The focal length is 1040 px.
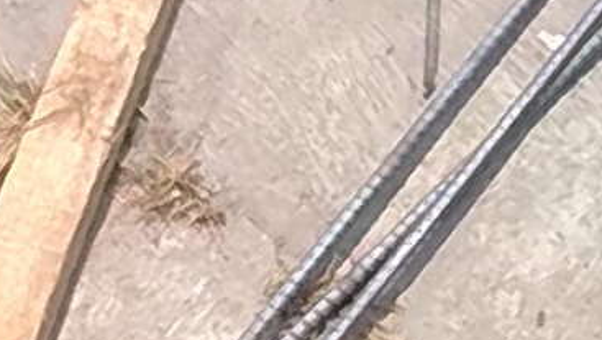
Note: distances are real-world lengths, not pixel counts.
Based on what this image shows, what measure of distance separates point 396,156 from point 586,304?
151 mm

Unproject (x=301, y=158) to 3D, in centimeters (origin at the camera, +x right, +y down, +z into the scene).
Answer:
(0.0, -0.7, 69.3)

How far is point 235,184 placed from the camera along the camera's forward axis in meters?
0.684

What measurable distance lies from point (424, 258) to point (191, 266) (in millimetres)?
149

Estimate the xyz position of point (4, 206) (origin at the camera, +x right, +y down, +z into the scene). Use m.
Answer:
(-0.185, 0.023, 0.643)

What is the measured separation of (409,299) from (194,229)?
0.146 m

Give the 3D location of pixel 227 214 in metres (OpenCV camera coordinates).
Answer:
(-0.048, 0.029, 0.674)

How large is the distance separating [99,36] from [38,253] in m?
0.158

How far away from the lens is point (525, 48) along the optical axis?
725 millimetres

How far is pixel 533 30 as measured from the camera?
731mm

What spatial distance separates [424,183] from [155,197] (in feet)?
0.583

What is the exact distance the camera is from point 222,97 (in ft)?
2.336

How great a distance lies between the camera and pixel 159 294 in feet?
2.131

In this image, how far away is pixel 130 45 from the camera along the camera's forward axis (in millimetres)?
693

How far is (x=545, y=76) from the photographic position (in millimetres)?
693

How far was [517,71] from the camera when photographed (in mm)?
718

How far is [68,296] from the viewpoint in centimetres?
64.1
